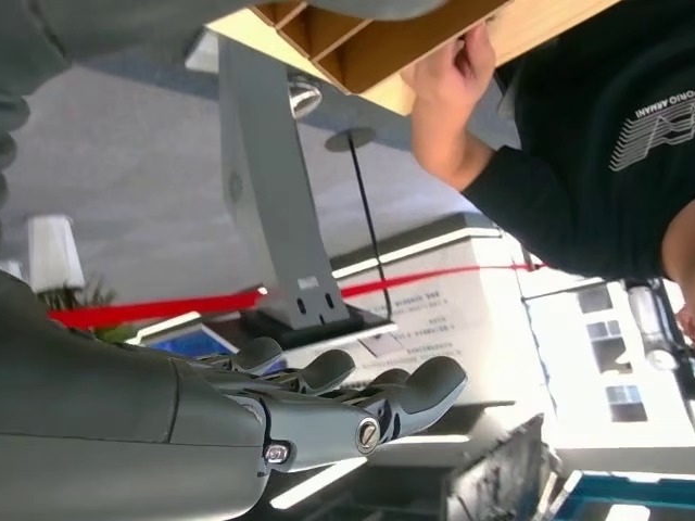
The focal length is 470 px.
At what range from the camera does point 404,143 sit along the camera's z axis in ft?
10.543

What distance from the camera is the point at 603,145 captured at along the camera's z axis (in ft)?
2.291

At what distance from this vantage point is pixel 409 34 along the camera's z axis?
245 mm

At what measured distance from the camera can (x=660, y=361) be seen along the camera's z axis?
1.774 metres

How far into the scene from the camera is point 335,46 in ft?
0.804

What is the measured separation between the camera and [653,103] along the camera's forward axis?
67.5 cm

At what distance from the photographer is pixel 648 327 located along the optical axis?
174.5 cm
